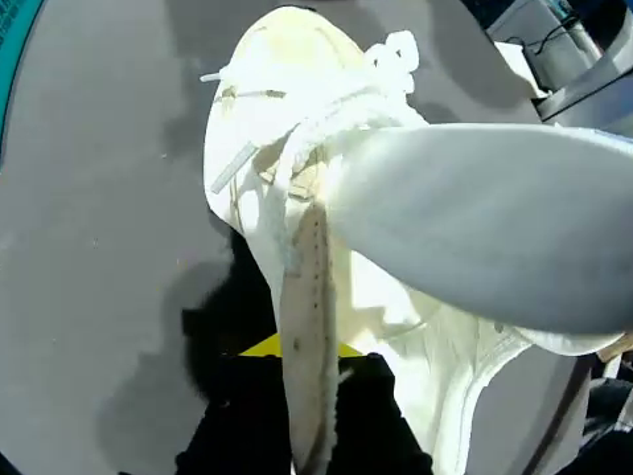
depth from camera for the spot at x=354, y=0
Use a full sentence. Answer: From the lens, the spot at x=354, y=0 is about 21.6 cm away.
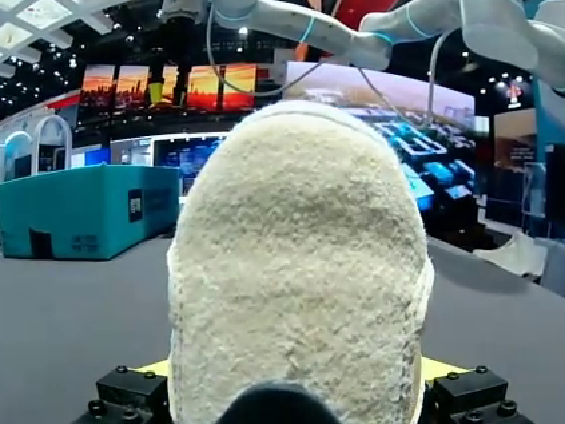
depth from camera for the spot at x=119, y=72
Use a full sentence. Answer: From the lens, the spot at x=119, y=72 is about 456.3 cm away.
